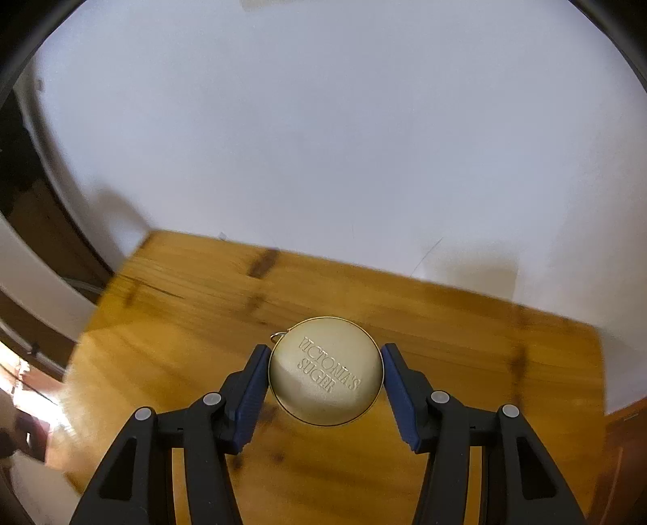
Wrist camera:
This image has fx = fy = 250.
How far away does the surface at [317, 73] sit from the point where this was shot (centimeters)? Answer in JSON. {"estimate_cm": 12.5}
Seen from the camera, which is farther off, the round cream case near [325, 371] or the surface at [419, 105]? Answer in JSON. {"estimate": "surface at [419, 105]"}
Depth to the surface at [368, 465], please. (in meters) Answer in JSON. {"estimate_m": 0.135}
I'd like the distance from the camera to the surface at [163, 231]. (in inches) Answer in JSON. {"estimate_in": 11.5}
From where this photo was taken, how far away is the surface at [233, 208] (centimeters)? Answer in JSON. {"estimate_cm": 25.2}
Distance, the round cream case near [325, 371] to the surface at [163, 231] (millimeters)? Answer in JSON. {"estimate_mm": 317}
